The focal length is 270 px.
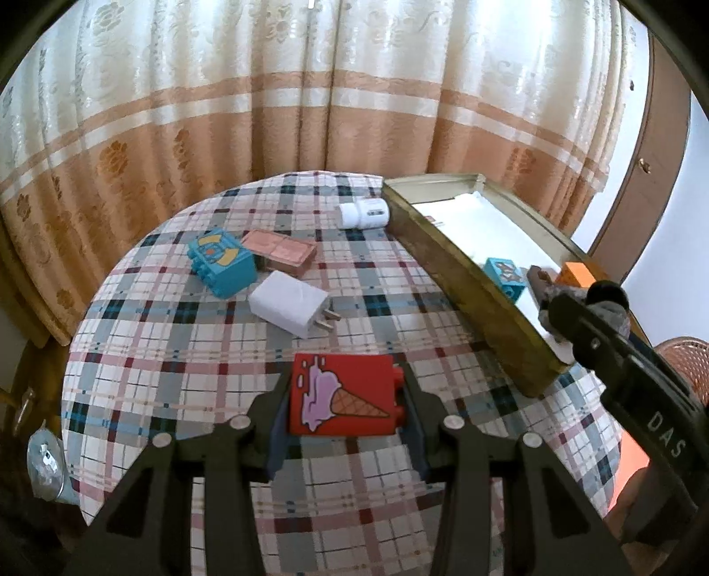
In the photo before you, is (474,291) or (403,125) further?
(403,125)

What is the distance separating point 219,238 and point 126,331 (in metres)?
0.122

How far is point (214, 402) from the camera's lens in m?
0.157

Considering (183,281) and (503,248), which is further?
(503,248)

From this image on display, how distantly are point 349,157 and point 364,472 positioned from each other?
1.505 feet

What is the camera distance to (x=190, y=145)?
15.27 inches

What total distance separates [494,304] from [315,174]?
32.9cm

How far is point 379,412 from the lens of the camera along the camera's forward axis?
3.54 inches

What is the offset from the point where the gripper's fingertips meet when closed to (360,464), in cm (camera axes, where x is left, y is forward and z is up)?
(-0.8, 1.1, -6.2)

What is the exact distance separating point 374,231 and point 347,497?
273mm

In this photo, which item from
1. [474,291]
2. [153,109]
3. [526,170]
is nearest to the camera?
[474,291]

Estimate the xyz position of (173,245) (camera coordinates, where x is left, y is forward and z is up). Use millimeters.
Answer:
(192, 251, 64)

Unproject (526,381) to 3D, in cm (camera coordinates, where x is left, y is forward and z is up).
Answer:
(-14.3, 17.5, -6.3)

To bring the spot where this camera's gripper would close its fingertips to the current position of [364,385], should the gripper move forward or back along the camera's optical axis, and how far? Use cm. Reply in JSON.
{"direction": "back", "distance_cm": 3.5}

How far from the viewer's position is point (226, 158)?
418mm

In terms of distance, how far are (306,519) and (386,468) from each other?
5.7cm

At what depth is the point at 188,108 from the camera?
34.1 centimetres

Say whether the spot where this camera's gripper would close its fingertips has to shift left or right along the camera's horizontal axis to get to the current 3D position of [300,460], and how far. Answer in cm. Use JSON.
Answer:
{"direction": "left", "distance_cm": 2.7}

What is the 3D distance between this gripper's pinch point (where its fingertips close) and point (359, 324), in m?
0.089

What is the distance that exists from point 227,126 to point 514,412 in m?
0.554

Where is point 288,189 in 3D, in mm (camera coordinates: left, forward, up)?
(81, 352, 160)

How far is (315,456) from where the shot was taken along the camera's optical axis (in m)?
0.143

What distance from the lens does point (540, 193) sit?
0.527 metres

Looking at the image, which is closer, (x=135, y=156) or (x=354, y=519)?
(x=354, y=519)

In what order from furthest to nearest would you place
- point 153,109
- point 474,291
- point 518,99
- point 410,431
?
1. point 518,99
2. point 153,109
3. point 474,291
4. point 410,431

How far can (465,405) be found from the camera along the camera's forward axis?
17.4 centimetres

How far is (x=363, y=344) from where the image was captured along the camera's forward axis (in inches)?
8.04
